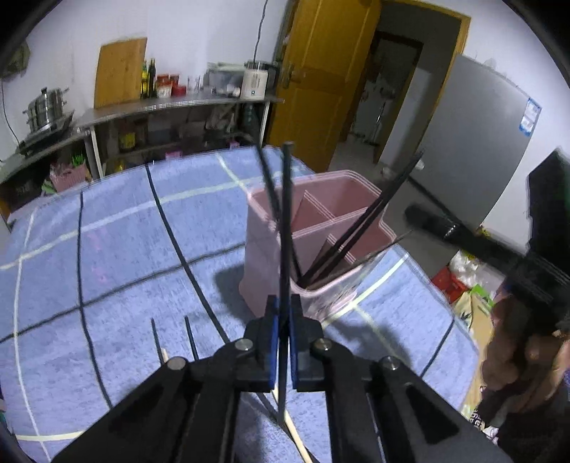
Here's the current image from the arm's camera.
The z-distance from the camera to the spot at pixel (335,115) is 1627 millimeters.
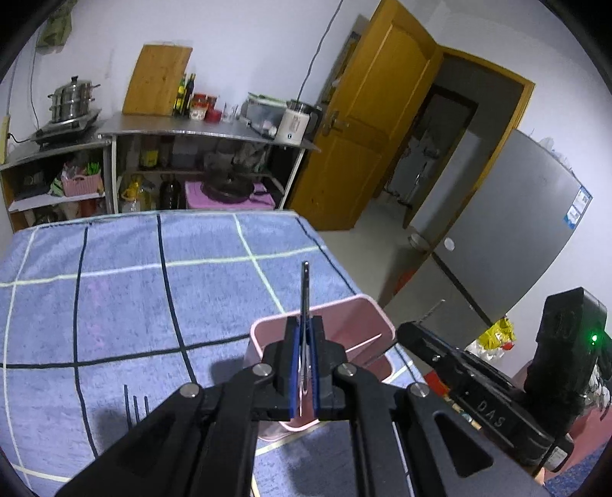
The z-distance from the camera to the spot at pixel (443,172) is 2363 millimeters.
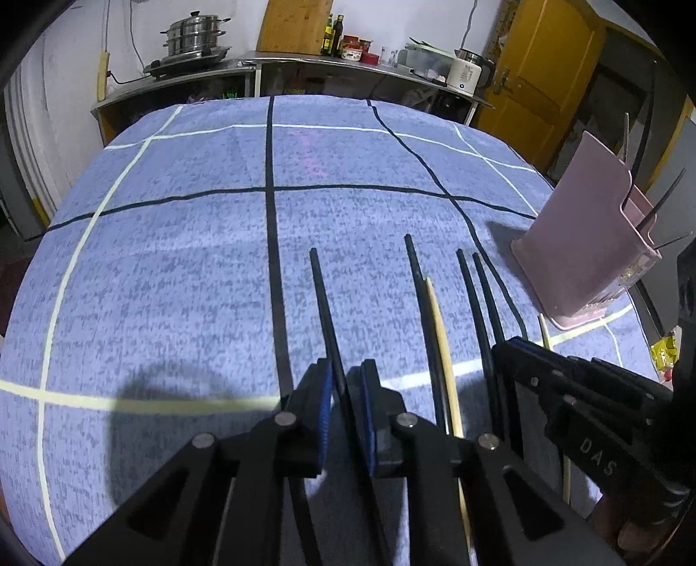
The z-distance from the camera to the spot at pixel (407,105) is 1177 millimeters.
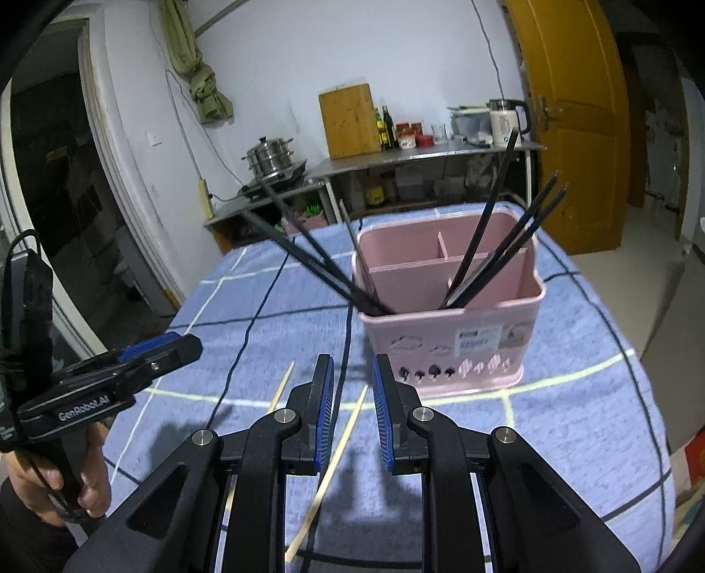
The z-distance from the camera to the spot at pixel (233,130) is 1427 millimeters.
